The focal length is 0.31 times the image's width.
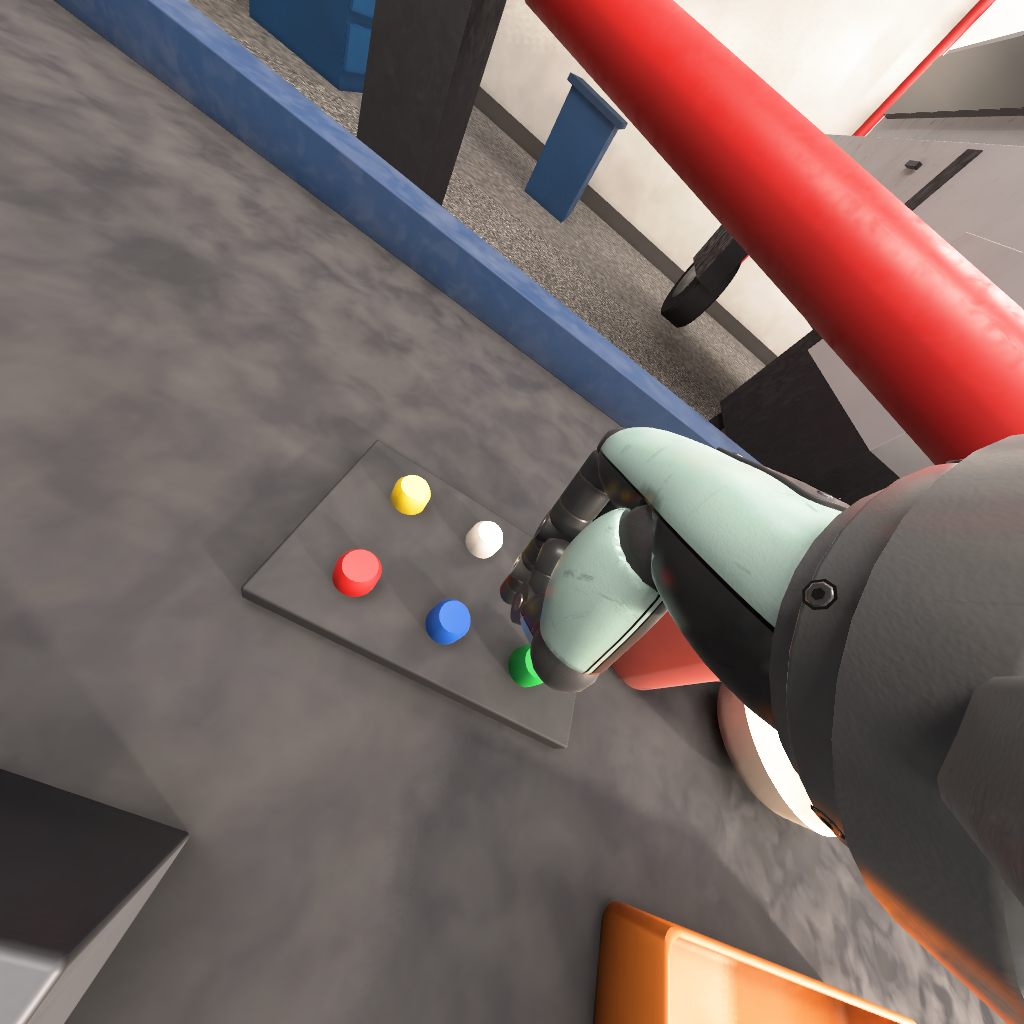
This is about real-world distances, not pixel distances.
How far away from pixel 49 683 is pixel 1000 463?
0.942ft

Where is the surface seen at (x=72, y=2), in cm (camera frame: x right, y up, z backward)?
(-44.5, 51.6, -36.7)

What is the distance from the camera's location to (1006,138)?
141.5cm

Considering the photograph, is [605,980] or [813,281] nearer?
[605,980]

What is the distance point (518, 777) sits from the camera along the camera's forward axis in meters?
0.229

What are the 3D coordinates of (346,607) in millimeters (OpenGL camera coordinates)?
(-97, -56, -213)

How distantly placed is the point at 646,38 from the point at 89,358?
118.2cm

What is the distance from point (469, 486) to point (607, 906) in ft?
0.971

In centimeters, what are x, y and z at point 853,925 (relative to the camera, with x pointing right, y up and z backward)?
(28.3, -34.3, -30.0)

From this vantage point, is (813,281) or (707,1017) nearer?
(707,1017)

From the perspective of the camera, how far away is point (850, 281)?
590 mm

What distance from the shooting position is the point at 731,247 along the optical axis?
8.648 feet

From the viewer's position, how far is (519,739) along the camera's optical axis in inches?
9.49

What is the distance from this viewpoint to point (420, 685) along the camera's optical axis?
0.746 ft

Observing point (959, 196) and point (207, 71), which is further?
point (959, 196)

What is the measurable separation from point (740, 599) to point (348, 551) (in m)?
0.207

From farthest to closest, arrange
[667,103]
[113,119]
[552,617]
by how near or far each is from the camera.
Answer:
1. [667,103]
2. [113,119]
3. [552,617]

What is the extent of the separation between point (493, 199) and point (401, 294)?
12.582 feet

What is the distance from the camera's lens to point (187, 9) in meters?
0.376

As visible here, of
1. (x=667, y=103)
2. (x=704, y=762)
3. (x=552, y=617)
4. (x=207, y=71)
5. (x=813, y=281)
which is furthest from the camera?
(x=667, y=103)

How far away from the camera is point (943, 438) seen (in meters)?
0.554

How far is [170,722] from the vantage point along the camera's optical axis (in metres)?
0.167

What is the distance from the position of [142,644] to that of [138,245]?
1.021ft
